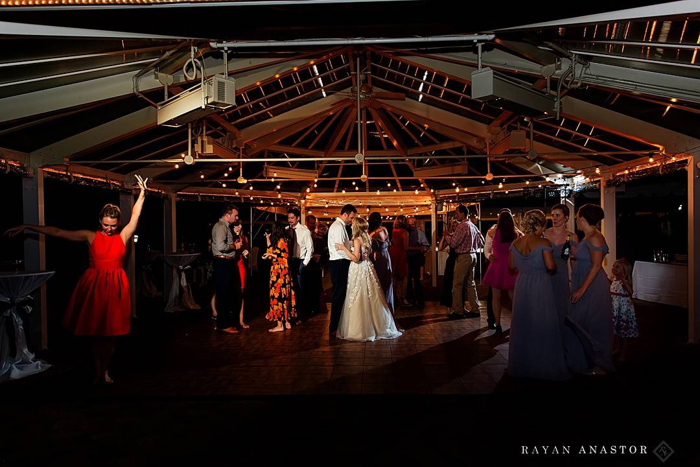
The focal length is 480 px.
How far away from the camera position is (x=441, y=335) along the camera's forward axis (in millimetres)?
6461

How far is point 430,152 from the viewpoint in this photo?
1143 centimetres

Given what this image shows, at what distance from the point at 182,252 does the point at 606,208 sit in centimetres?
840

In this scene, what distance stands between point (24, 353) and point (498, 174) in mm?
11250

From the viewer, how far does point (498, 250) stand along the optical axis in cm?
663

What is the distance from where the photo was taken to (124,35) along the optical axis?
11.5 ft

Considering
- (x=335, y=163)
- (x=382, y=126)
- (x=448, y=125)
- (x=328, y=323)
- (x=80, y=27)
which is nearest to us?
(x=80, y=27)

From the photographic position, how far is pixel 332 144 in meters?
11.2

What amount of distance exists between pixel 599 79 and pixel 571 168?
5.58 m

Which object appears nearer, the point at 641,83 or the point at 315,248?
the point at 641,83

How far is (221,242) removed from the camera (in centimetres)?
660

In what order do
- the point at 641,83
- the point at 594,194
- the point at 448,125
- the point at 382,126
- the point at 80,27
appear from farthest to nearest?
the point at 594,194 > the point at 382,126 > the point at 448,125 > the point at 641,83 > the point at 80,27

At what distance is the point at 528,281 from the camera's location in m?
4.50

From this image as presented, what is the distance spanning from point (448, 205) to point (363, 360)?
34.1ft

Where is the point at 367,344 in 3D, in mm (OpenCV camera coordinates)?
(221, 1380, 5934)

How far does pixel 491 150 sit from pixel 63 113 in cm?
684

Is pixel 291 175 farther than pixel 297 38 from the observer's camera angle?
Yes

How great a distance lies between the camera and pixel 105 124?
250 inches

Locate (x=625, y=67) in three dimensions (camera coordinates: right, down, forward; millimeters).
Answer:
(2613, -1569, 4527)

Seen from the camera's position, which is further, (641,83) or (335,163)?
(335,163)

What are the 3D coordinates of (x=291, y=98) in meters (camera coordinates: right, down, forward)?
(-0.96, -2.19, 7.79)

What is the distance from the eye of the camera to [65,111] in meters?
5.07

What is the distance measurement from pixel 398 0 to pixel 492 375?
3.42 metres
